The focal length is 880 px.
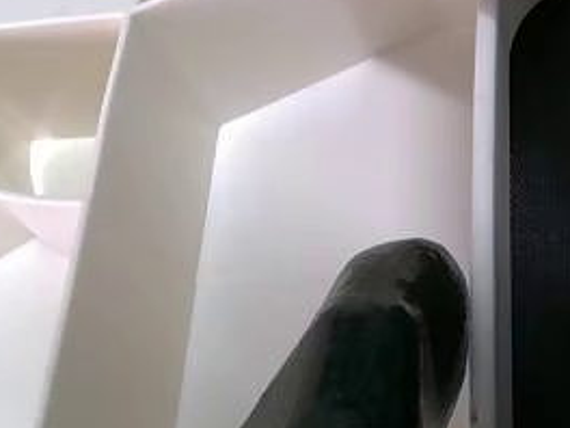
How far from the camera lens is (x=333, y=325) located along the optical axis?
79 mm

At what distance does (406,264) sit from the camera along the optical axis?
96 mm

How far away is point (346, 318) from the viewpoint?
8.0cm

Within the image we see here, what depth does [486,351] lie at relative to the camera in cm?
8.6
